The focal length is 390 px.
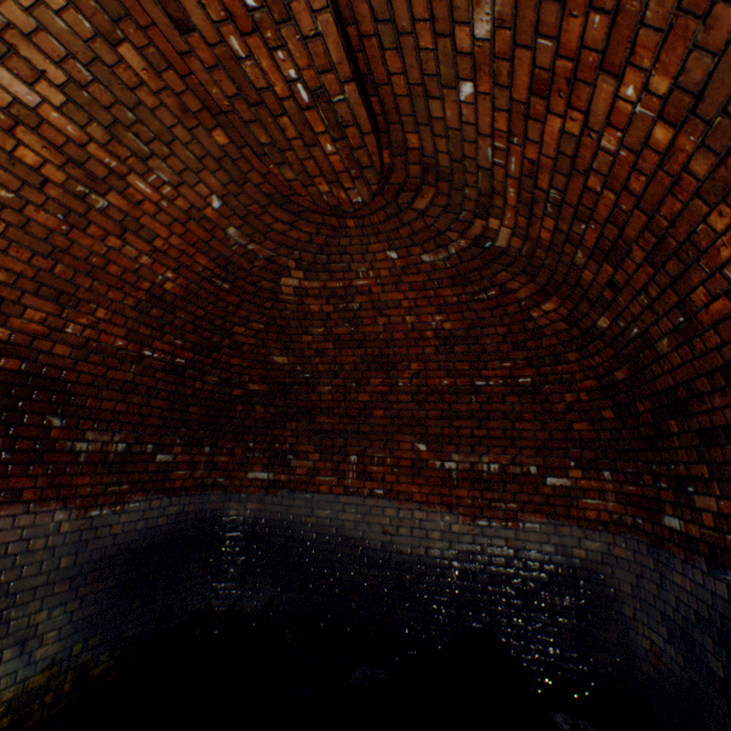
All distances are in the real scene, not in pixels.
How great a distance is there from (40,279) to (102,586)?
2.71 meters

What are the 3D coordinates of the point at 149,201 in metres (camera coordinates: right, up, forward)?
(-1.54, 1.17, 2.75)

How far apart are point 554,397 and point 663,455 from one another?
120cm

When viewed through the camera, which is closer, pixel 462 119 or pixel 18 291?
pixel 462 119

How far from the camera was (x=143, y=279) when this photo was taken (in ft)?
10.5

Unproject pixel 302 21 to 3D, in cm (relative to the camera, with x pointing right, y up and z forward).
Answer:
(-28, 155, 174)

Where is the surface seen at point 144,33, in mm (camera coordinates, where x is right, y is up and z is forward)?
(-1090, 1639, 1905)

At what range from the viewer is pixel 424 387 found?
436cm

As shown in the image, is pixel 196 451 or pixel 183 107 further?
pixel 196 451

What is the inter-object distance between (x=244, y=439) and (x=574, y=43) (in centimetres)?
471

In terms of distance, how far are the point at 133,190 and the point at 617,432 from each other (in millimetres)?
4299

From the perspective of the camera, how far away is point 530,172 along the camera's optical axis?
2.24 metres

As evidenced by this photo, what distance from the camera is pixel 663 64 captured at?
1.32 meters

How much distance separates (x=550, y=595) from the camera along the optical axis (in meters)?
3.79

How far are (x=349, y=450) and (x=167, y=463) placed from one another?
78.7 inches

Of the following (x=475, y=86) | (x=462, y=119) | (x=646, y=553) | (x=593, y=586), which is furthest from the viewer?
(x=593, y=586)

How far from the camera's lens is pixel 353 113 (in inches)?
86.6

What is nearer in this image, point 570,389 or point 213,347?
point 570,389

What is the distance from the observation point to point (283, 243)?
3.58 meters

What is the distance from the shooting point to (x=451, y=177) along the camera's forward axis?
2664 mm

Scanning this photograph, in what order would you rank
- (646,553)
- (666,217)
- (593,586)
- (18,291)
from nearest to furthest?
(666,217) → (18,291) → (646,553) → (593,586)

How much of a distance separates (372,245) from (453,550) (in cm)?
325

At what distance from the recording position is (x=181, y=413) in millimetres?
4246
